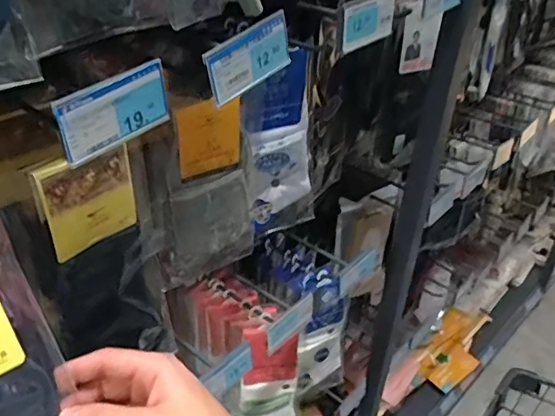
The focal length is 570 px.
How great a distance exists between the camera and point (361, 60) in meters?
0.783

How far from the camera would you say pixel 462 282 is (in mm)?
1817

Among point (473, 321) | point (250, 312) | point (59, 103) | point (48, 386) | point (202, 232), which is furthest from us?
point (473, 321)

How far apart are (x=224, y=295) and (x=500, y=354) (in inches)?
56.18

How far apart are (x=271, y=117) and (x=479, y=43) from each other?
21.71 inches

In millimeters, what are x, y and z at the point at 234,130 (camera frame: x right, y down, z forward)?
(-40, -71, 519)

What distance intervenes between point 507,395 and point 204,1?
3.096 ft

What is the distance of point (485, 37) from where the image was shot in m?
1.001

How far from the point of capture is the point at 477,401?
176.3 centimetres

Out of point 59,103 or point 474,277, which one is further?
point 474,277

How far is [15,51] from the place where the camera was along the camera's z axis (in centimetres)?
31.9

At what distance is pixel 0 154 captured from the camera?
481mm

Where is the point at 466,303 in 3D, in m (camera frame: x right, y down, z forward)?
(0.608, 0.309, 1.848)

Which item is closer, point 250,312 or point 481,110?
point 250,312

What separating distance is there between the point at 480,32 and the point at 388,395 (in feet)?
3.174

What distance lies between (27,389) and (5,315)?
0.049 metres

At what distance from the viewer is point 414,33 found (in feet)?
2.479

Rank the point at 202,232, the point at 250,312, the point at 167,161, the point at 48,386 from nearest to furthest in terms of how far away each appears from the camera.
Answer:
the point at 48,386
the point at 167,161
the point at 202,232
the point at 250,312

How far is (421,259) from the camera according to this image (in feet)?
5.315

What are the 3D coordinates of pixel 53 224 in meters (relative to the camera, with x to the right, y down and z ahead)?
(-0.167, 0.012, 0.416)

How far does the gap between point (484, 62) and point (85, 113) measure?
88.1 centimetres

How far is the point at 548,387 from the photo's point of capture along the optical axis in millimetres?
990
